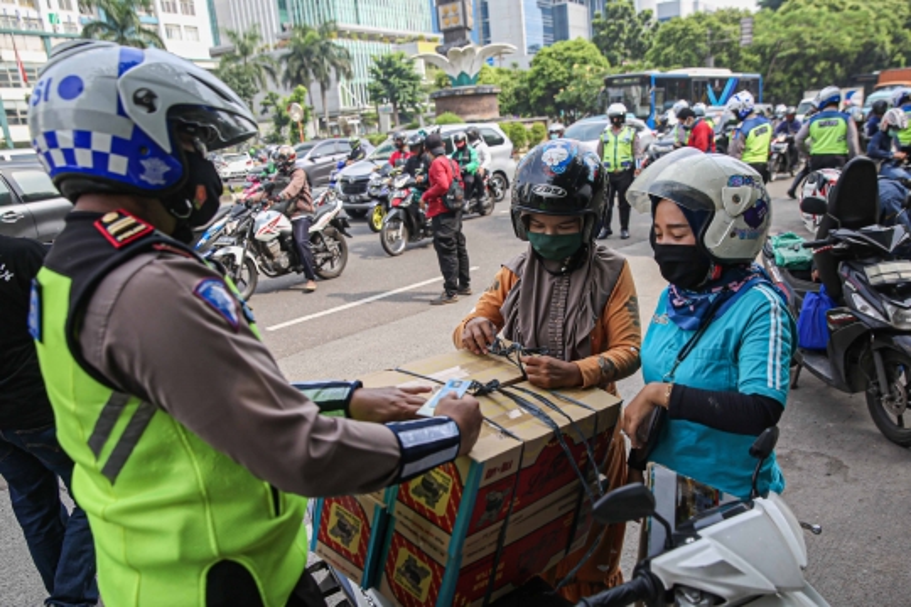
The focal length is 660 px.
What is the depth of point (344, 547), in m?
1.876
